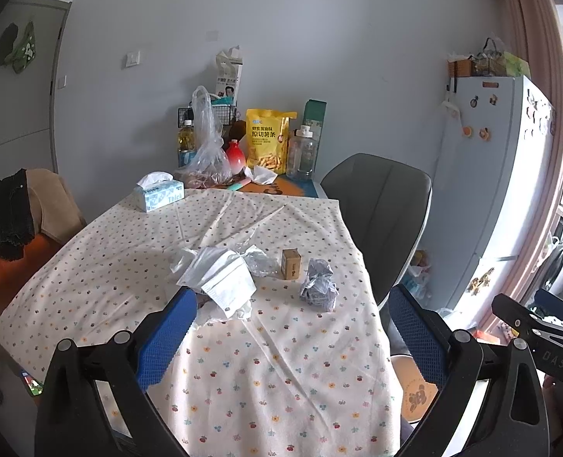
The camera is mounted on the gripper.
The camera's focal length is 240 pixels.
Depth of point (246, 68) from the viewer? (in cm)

97.0 cm

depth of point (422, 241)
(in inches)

50.6 in

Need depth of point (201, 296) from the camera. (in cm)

33.9 cm

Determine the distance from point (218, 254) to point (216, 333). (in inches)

4.7 in

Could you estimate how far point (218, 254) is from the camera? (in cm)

35.4 cm

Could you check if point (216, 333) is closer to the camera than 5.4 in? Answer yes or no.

No

